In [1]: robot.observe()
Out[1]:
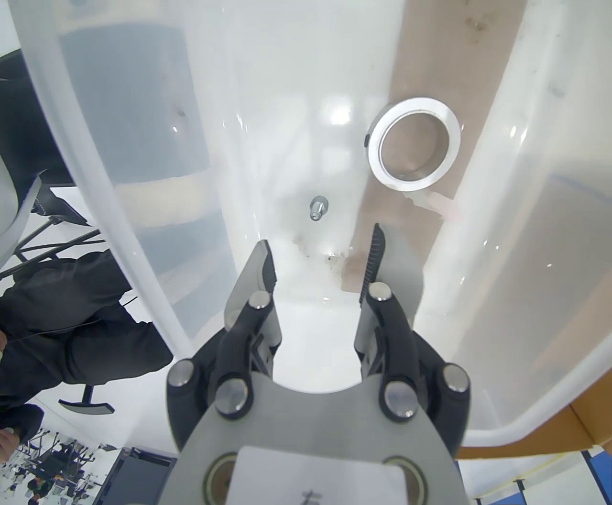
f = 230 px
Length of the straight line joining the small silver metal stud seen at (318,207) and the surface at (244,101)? 78mm
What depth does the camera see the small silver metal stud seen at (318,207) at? 160mm
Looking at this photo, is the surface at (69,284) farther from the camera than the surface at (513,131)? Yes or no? yes
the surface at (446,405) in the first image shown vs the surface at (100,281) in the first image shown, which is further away the surface at (100,281) in the first image shown
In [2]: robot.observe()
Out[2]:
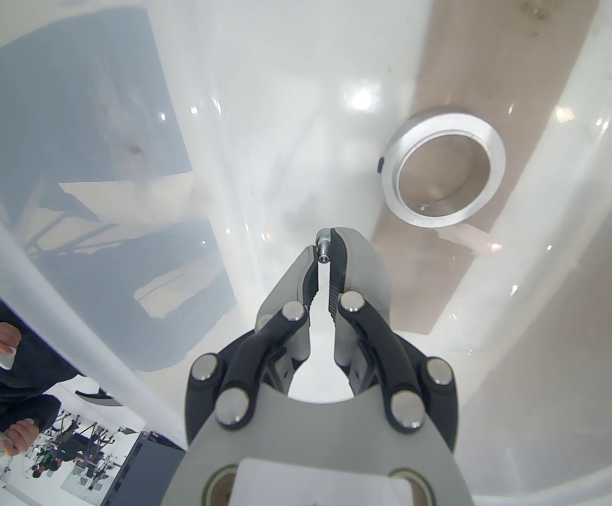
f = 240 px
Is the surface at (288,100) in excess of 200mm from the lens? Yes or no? no
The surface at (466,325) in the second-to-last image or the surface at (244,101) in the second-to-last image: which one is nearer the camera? the surface at (244,101) in the second-to-last image
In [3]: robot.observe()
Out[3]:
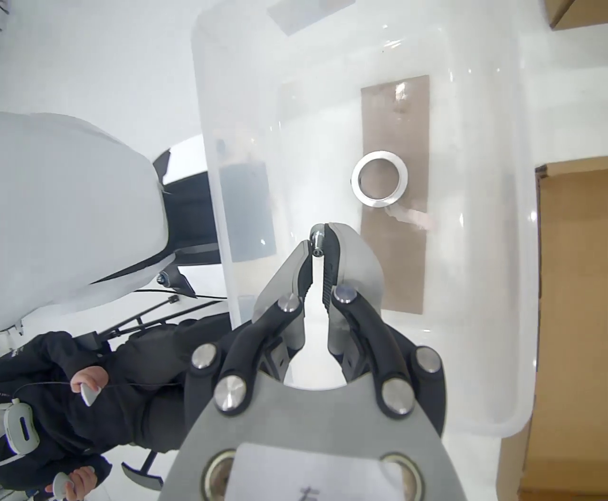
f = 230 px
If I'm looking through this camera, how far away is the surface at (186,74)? 1080mm
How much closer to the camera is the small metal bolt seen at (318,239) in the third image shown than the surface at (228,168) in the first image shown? 25mm
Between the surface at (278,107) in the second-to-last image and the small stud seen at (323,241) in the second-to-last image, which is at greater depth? the small stud seen at (323,241) in the second-to-last image
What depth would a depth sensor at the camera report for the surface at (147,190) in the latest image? 279mm
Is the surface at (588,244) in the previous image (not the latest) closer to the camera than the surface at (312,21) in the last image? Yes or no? yes
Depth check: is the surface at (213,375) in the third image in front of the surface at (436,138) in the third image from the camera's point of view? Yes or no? yes
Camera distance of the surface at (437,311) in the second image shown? 168mm
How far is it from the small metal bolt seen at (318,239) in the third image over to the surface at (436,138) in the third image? 152mm
